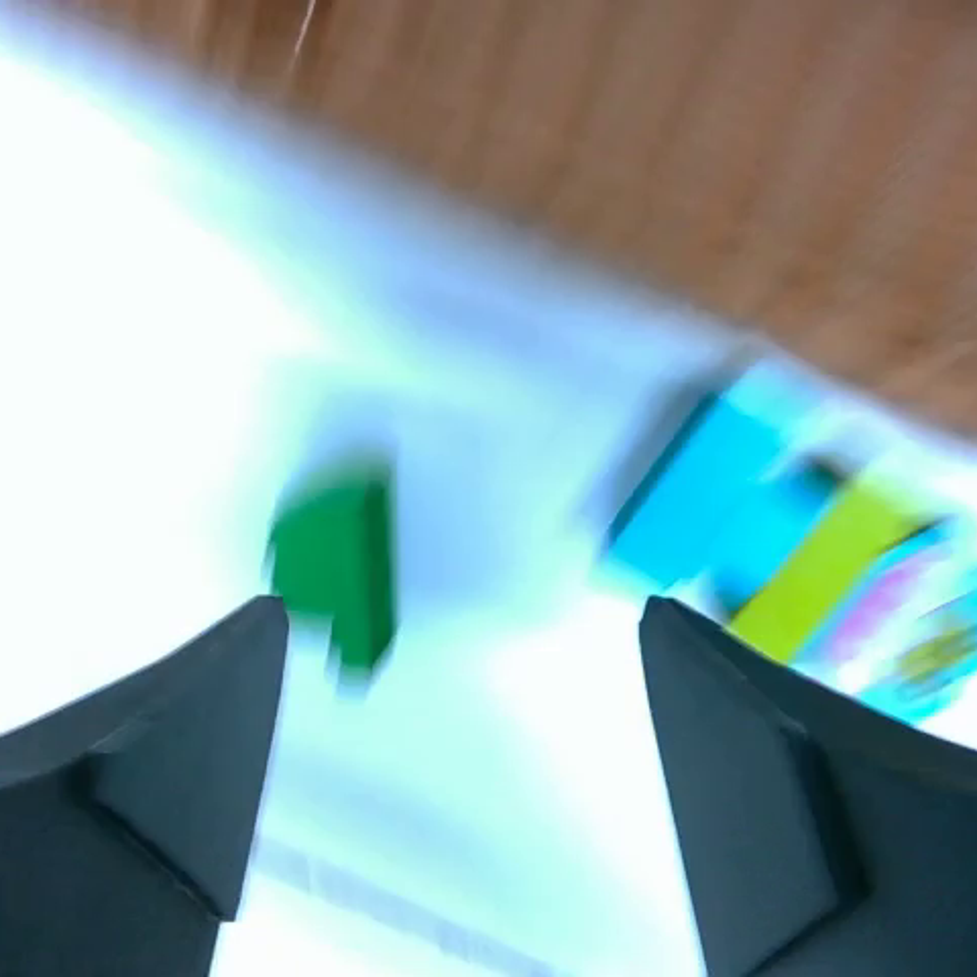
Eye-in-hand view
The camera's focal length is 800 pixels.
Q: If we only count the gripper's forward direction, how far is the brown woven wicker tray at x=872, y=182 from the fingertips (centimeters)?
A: ~11.4 cm
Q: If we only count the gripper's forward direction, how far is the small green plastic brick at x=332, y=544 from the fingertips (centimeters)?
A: ~6.5 cm
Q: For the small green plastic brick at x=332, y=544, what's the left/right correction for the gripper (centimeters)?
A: Left by 3.9 cm
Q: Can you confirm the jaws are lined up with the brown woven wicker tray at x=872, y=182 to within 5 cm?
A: No
